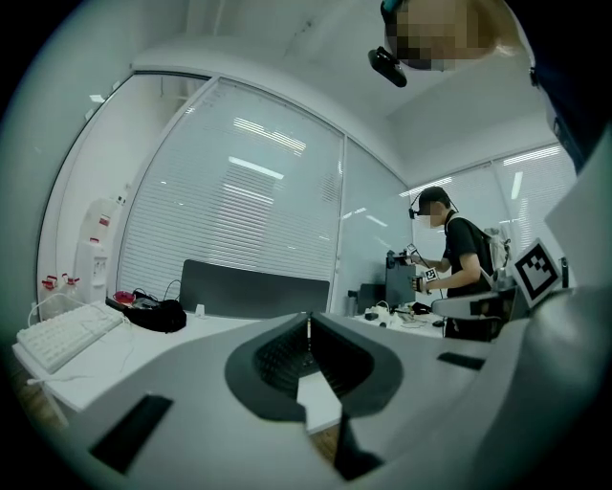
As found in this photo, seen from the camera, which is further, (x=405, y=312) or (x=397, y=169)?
(x=397, y=169)

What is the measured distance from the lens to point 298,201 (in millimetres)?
904

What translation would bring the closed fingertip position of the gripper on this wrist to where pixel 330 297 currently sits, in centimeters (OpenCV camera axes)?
(14.6, 29.6, 80.8)

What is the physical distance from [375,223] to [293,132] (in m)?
1.039

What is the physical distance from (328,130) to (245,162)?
2.956ft

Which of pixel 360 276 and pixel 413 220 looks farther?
pixel 413 220

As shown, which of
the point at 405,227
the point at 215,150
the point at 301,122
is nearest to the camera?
the point at 215,150

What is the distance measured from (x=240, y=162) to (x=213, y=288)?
2.314 ft

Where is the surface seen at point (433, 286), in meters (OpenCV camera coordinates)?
(0.733, 0.245, 0.663)

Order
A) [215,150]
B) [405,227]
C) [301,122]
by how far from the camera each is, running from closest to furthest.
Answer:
[215,150]
[301,122]
[405,227]

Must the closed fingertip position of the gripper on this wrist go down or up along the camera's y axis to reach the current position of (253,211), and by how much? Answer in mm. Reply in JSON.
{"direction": "up", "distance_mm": 238}

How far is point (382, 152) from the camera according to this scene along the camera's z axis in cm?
148.0

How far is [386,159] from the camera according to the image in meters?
1.499

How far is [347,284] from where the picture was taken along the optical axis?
101.0 cm

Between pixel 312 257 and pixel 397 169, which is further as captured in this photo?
pixel 397 169

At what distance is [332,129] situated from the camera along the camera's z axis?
1151 mm

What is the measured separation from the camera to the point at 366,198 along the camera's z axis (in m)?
1.229

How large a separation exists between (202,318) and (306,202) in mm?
866

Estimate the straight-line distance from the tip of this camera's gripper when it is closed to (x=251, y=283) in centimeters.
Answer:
63.8

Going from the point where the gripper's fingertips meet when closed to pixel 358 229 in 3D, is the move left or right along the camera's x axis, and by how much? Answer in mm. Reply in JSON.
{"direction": "right", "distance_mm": 402}

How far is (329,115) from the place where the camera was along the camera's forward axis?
1.101 metres

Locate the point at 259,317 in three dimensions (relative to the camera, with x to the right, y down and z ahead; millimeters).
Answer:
(-242, 371, 670)

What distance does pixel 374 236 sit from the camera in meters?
1.221

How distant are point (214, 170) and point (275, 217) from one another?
1.433ft

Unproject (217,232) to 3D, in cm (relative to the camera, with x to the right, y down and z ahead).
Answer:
(-44.7, -6.2, 65.3)

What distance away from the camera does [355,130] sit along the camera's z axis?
1.263m

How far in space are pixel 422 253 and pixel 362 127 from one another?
1667 mm
